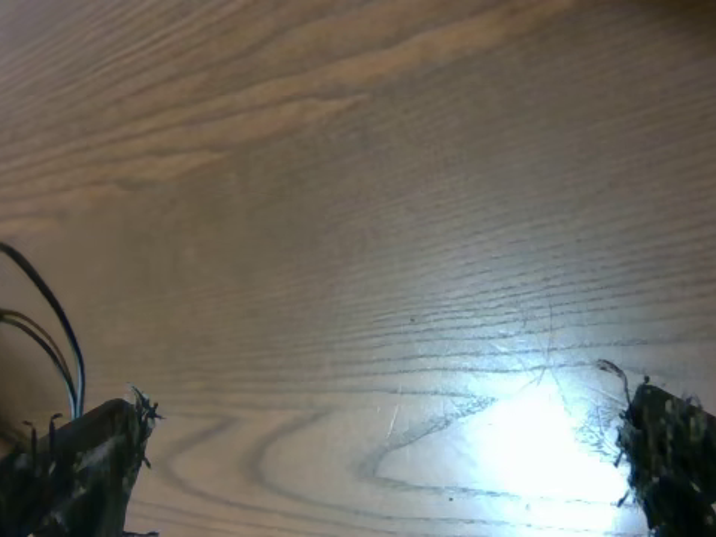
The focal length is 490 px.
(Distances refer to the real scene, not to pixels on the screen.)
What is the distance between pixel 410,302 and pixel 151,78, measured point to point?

around 229 mm

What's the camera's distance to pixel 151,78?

around 326 mm

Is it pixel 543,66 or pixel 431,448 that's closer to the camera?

pixel 543,66

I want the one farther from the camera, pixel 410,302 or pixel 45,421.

pixel 45,421

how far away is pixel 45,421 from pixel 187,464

around 174 mm

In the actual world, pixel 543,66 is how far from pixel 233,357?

around 265 mm

